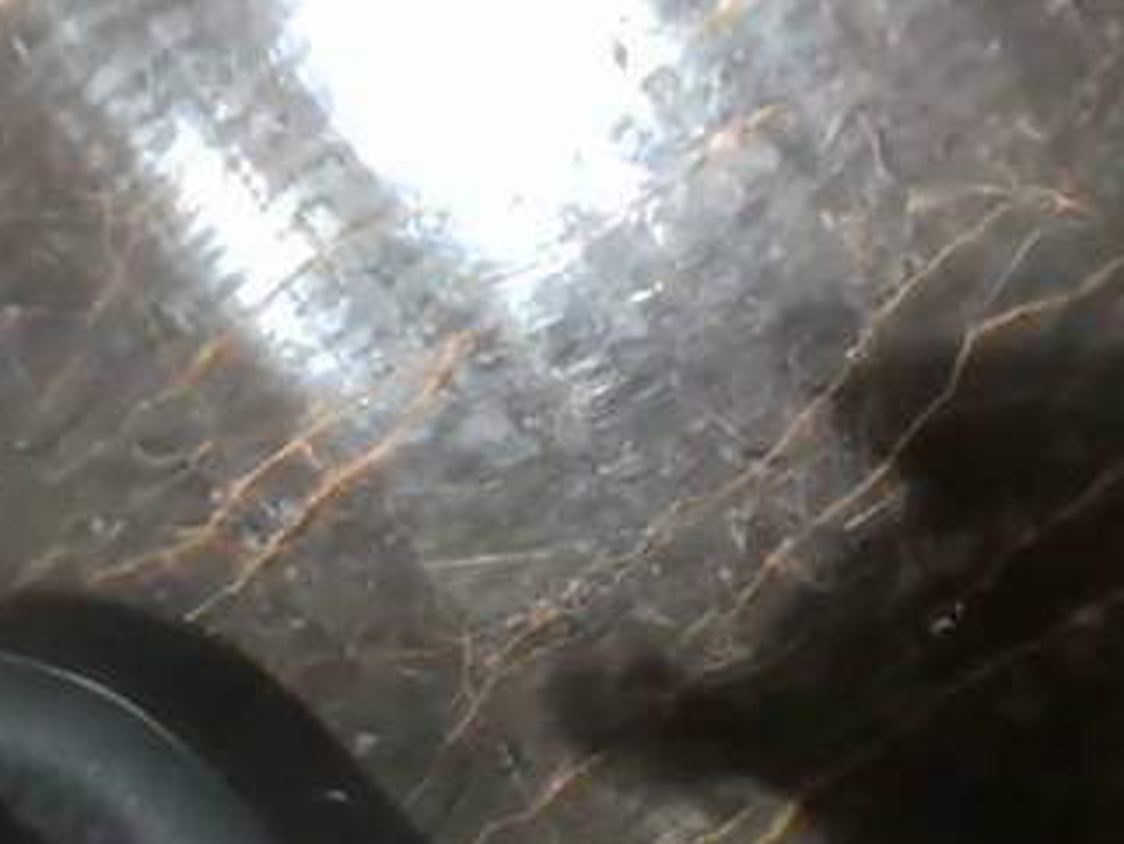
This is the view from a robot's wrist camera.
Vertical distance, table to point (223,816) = 8.7 centimetres
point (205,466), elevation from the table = 0.0 centimetres
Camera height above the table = 40.4 centimetres
